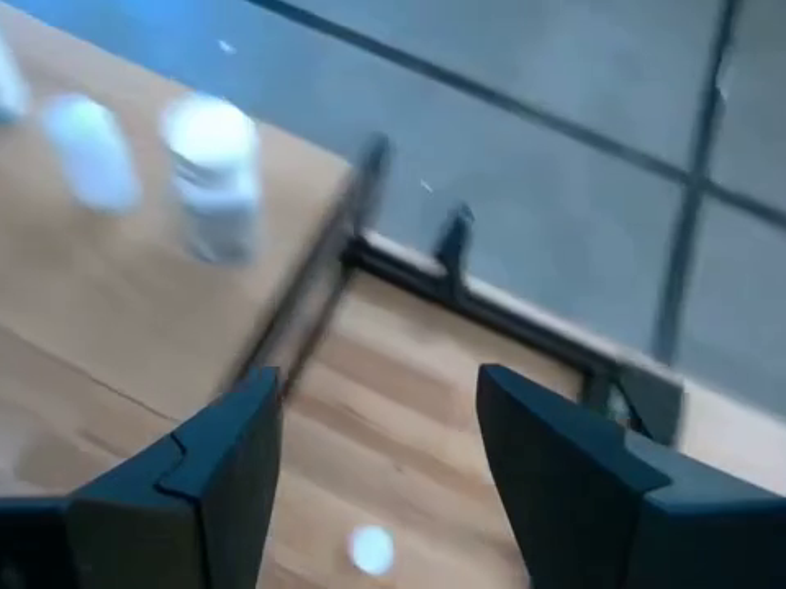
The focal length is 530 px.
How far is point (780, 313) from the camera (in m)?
1.61
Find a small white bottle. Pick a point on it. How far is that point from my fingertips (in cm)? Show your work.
Where the fingertips would meet: pixel (391, 386), depth ~ 10.9 cm
Small white bottle: pixel (82, 128), depth ~ 26.5 cm
Forward = object depth - fingertip depth = 26.5 - 10.9 = 15.6 cm
Right of the fingertips ~ -14.0 cm
Down from the fingertips ~ -10.3 cm
Straight-line distance = sqrt(forward**2 + right**2 + down**2) = sqrt(15.6**2 + (-14.0)**2 + (-10.3)**2) = 23.4 cm
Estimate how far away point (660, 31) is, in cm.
213.4
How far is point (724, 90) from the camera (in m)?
2.03
